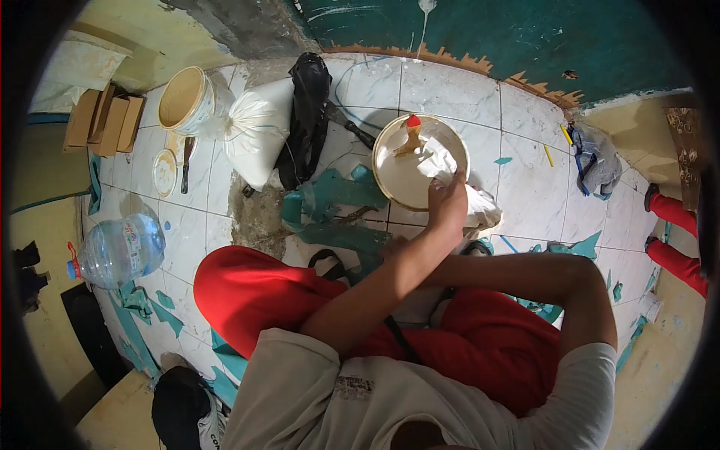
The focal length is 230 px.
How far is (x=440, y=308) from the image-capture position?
1.859 ft

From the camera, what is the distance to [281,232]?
2.040 feet

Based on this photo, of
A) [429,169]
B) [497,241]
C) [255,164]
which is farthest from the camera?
[497,241]

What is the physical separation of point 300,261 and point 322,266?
7.1cm

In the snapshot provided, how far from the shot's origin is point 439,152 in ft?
1.094

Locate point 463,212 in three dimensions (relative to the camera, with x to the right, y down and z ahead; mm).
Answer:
(130, -16, 287)

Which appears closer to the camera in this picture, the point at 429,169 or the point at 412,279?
the point at 412,279

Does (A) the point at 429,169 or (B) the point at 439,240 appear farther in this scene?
(A) the point at 429,169

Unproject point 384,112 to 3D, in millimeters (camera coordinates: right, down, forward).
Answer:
(52, -290, 551)

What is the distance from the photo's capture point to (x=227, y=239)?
2.072 ft

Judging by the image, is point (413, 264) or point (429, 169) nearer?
point (413, 264)

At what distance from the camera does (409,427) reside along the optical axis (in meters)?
0.163

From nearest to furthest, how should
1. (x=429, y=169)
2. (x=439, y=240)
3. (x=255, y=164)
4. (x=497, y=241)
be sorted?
(x=439, y=240), (x=429, y=169), (x=255, y=164), (x=497, y=241)

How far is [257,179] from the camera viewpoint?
553 millimetres

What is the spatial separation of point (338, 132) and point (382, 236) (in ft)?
0.977

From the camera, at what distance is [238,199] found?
1.982 feet

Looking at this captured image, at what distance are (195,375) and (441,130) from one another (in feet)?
5.187

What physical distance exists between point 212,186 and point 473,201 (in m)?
0.709

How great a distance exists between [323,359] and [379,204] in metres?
0.412

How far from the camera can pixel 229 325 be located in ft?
0.840

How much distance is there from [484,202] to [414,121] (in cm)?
18.7

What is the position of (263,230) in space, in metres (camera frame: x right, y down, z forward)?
(-0.289, 0.020, 0.613)

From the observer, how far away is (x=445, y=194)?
0.296 metres
